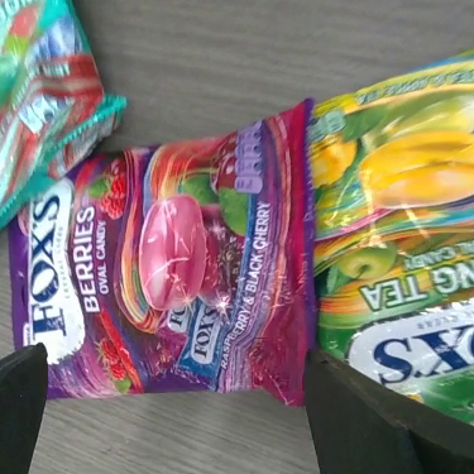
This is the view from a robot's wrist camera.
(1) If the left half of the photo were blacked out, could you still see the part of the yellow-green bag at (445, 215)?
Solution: Yes
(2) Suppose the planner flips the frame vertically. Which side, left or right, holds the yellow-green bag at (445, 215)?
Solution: Right
